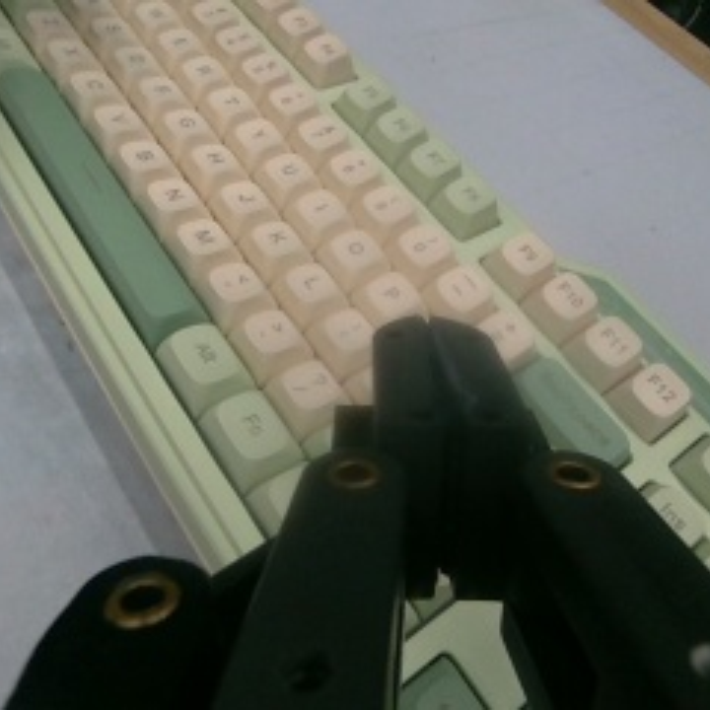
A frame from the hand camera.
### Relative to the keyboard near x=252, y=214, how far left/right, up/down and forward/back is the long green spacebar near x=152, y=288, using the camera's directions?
23 mm to the left, 25 mm down, 21 mm back

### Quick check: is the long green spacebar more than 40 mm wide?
no

